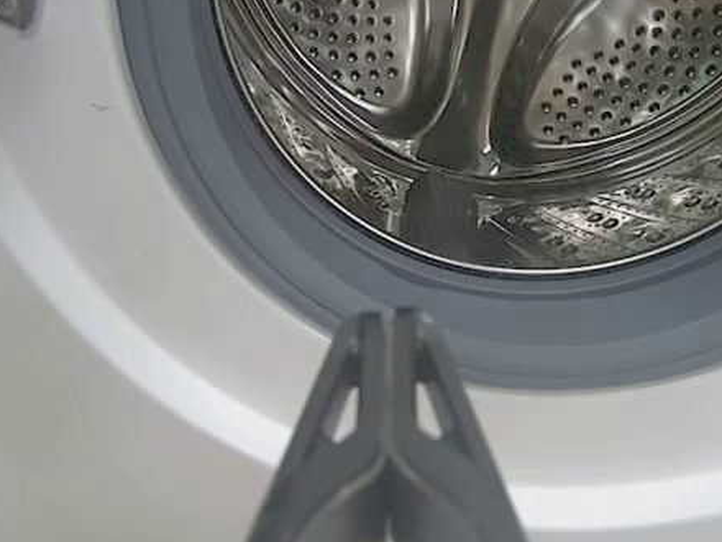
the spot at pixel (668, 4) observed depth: 65.7 cm
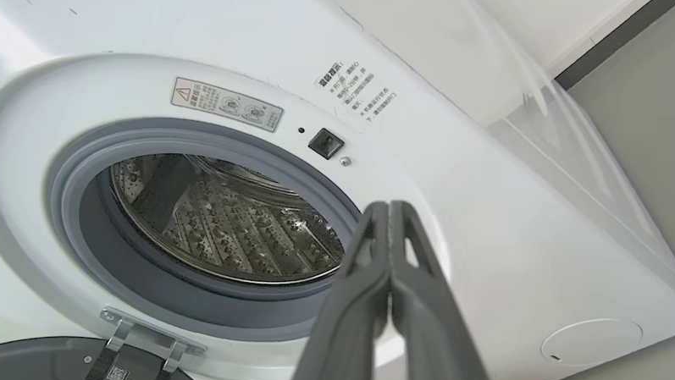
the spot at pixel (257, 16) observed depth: 26.5 cm
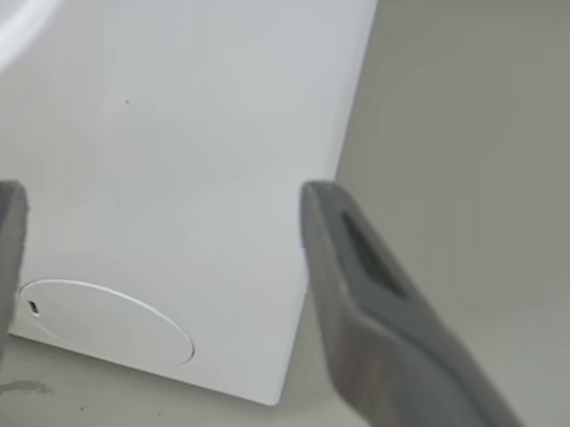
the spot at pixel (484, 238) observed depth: 61.0 cm
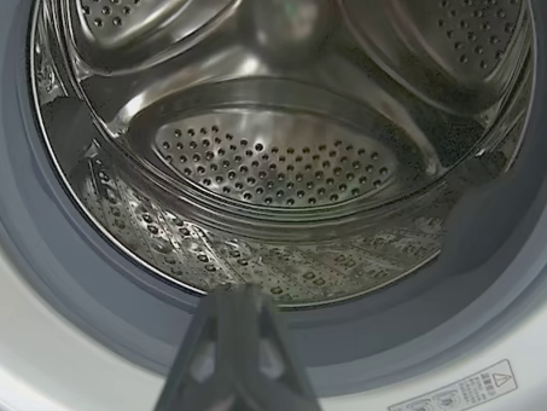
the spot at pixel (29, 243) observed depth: 35.1 cm
